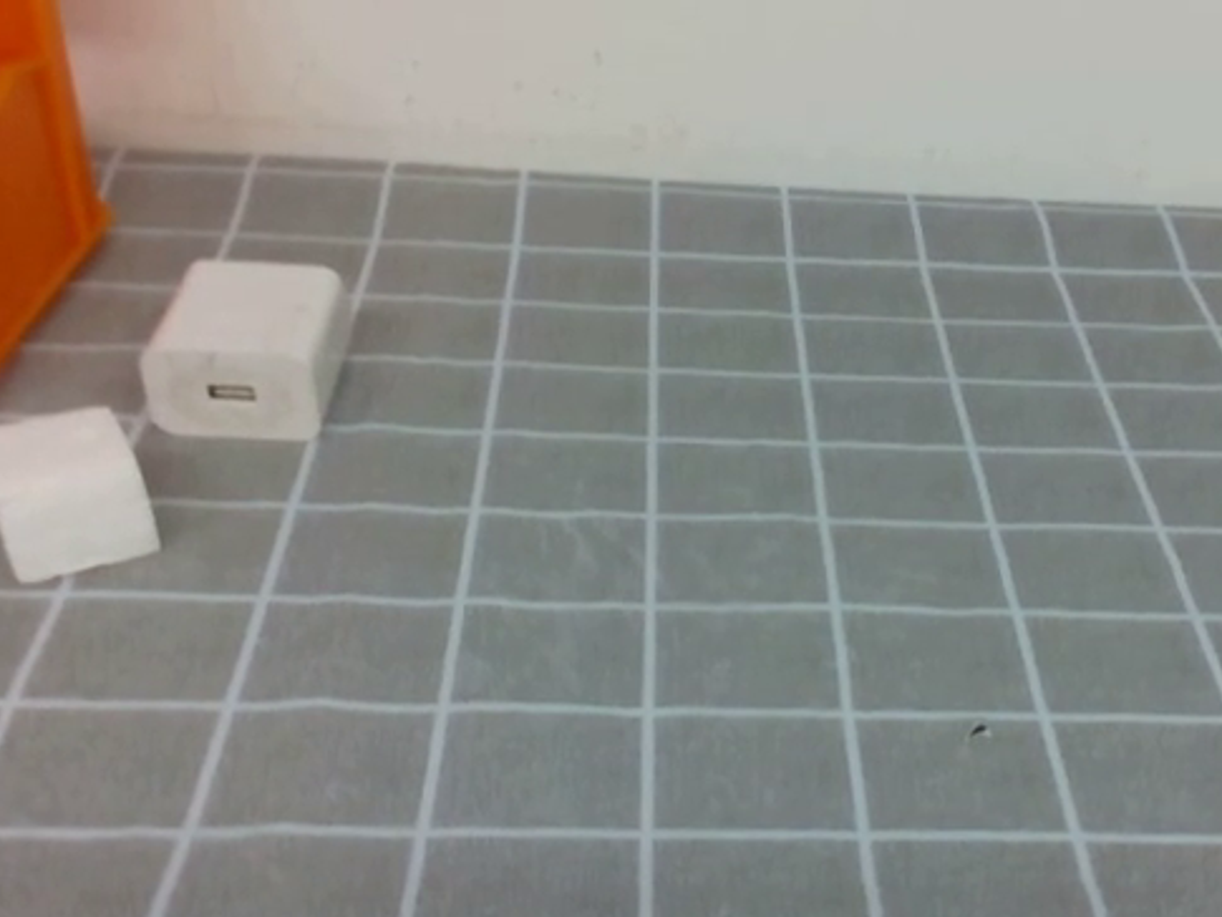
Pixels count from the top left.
width across the white charger seen at column 245, row 351: 0.056 metres
estimated depth of the white charger seen at column 245, row 351: 0.431 metres
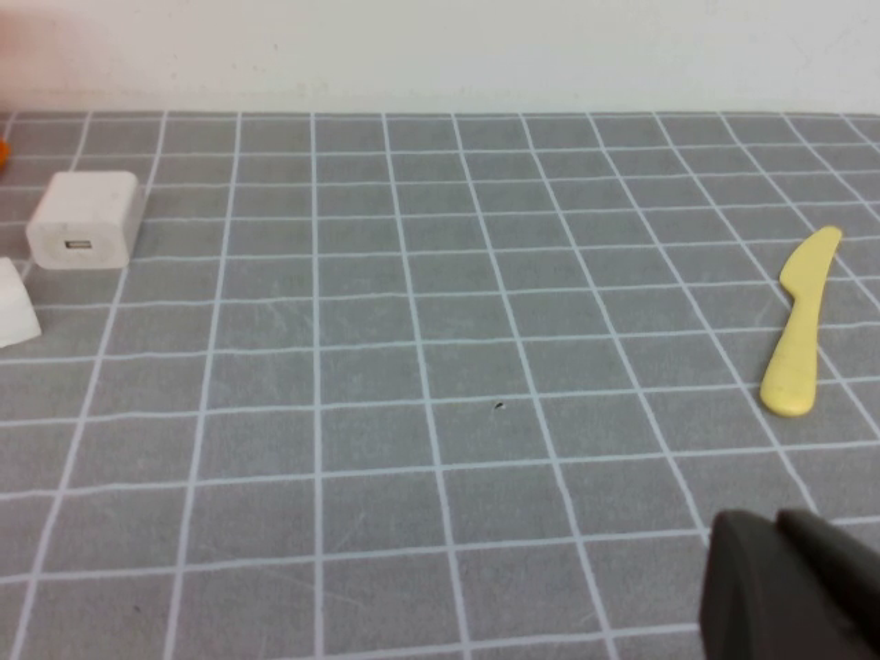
estimated depth of the yellow knife: 0.405 metres
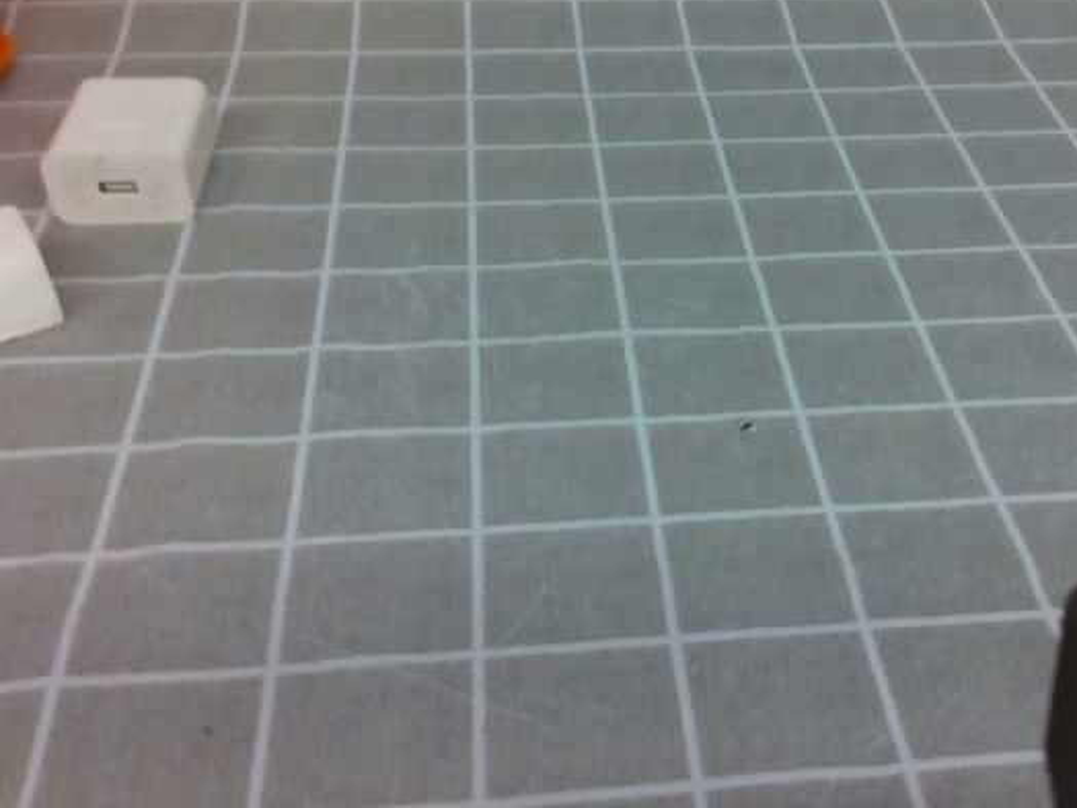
estimated depth of the white charger seen at column 126, row 161: 0.426 metres
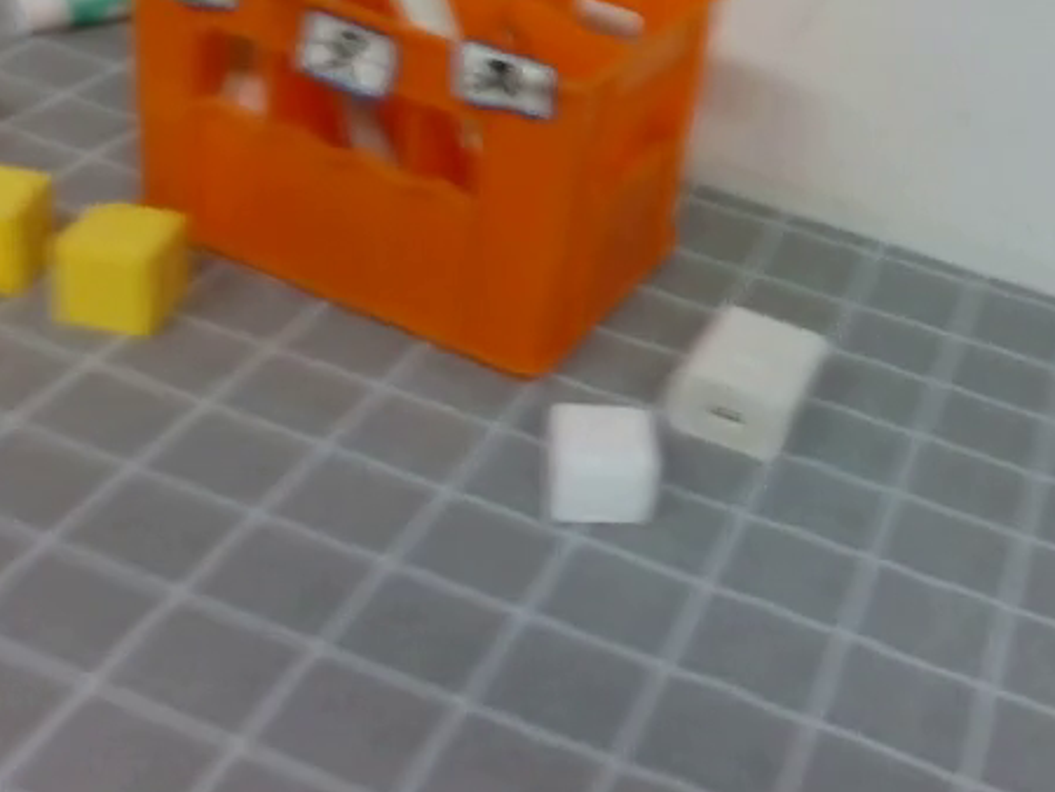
estimated depth of the white charger seen at column 739, row 387: 0.529 metres
